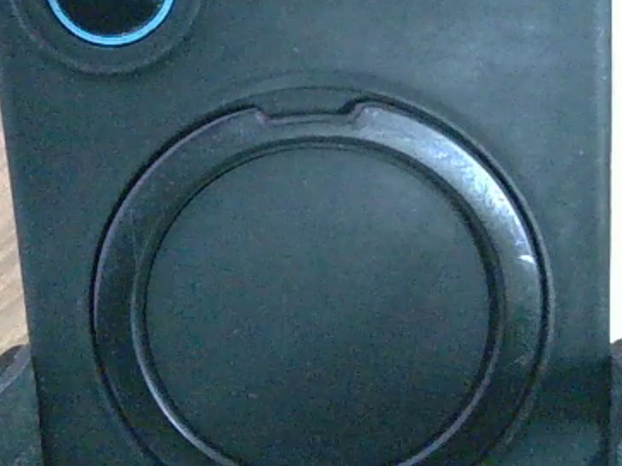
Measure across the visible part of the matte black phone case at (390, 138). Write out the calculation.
Physical size ≈ 7.3 cm
Endpoints: (5, 138), (609, 138)
Size in the image = 609 − 5 = 604 px
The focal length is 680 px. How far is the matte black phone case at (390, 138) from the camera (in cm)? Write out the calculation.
Depth = focal length × physical size ÷ size in the image = 680 × 7.3 ÷ 604 = 8.2 cm
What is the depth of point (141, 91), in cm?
7.9
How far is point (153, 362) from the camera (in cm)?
8.2
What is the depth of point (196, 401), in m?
0.08
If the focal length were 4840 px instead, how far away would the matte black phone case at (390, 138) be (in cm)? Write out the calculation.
Depth = focal length × physical size ÷ size in the image = 4840 × 7.3 ÷ 604 = 58.5 cm
